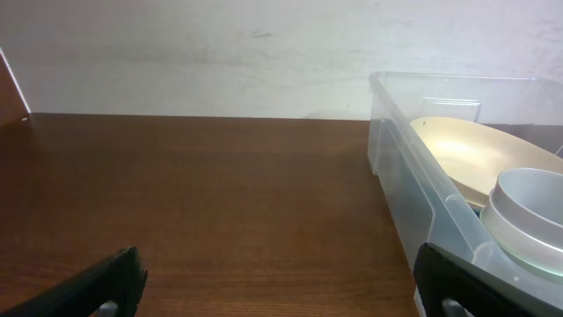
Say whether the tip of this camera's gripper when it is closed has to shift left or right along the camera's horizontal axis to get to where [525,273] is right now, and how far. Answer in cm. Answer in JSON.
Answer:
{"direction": "right", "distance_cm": 12.3}

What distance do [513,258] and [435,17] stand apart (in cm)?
48.0

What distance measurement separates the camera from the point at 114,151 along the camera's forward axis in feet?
1.631

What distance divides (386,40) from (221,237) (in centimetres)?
47.2

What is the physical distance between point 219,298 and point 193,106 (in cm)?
45.5

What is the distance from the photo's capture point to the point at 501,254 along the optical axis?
0.484 ft

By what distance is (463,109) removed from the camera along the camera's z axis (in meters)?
0.455

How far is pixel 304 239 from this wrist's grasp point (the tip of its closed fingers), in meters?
0.244

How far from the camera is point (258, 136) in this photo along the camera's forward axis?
0.555 meters

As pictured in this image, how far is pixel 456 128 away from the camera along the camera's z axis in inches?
16.86

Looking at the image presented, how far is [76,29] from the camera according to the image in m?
0.550

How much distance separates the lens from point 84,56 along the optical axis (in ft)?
1.891

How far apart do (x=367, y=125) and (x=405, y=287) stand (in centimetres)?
38.7

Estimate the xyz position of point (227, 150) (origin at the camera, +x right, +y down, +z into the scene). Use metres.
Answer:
(-0.097, -0.016, 0.504)

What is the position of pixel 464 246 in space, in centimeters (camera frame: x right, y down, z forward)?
(11.0, 5.3, 17.1)

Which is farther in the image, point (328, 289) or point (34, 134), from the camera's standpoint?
point (34, 134)

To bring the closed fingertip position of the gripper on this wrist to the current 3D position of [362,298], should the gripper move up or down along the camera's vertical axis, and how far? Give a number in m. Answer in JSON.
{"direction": "down", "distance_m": 0.099}

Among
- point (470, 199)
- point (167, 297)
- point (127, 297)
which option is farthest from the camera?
point (470, 199)

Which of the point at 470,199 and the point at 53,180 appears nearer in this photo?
the point at 470,199

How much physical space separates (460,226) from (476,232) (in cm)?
1.0

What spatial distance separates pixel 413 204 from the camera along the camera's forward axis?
277 mm

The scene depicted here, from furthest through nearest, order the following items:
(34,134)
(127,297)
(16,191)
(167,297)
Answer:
(34,134)
(16,191)
(167,297)
(127,297)

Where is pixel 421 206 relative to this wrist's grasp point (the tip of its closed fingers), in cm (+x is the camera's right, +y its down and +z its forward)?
(12.3, 0.8, 15.4)

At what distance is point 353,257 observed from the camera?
1.021 feet

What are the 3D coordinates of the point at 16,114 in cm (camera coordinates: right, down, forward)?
(-57.1, -9.5, 60.6)

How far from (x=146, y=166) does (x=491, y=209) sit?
44.7 cm

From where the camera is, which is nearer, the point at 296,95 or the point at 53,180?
the point at 53,180
